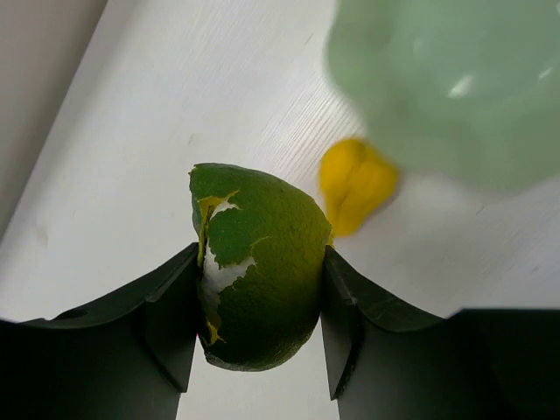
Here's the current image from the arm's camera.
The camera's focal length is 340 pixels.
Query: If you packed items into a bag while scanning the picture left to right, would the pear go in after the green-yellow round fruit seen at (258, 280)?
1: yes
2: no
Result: 1: yes
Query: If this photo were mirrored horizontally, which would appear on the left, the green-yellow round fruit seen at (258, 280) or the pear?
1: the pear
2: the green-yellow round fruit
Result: 1: the pear
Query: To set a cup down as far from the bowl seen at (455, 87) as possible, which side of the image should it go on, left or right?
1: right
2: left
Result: 2: left
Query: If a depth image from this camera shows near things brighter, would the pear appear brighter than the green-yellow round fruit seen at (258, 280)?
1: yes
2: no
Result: 2: no
